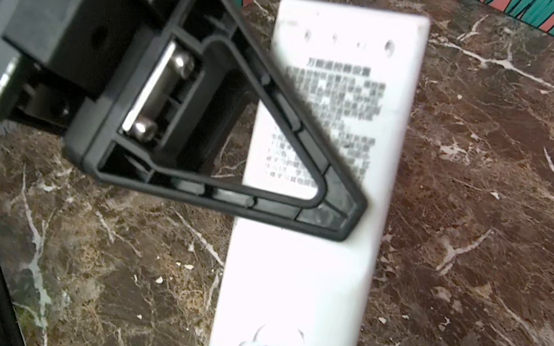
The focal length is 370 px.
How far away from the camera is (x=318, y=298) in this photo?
11.6 centimetres

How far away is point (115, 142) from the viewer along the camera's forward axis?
0.350 ft

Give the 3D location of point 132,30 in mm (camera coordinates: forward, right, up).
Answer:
(106, -41, 37)

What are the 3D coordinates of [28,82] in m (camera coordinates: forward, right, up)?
(0.098, -0.066, 0.022)

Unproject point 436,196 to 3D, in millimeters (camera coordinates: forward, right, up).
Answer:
(392, 164, -24)

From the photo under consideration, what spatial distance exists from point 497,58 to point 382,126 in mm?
481

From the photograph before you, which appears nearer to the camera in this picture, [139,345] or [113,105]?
[113,105]

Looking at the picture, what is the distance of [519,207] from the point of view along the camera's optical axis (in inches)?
14.89

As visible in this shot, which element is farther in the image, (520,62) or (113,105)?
(520,62)

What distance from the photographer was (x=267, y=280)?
0.119 metres

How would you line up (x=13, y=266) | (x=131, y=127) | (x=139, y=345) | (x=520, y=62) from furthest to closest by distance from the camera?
(x=520, y=62)
(x=13, y=266)
(x=139, y=345)
(x=131, y=127)

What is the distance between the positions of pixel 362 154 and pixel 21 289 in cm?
39.1

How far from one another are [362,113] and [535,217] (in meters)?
0.342

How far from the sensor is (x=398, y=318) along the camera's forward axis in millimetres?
320

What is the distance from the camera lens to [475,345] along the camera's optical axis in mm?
304

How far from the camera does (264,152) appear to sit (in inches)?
4.81

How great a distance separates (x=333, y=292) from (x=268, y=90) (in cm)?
6.2

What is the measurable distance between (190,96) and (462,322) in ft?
1.009

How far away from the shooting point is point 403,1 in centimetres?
60.1

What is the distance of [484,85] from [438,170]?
0.147 m

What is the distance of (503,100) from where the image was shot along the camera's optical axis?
466mm

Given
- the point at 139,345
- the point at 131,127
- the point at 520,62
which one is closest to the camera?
the point at 131,127

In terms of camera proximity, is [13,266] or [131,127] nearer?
[131,127]
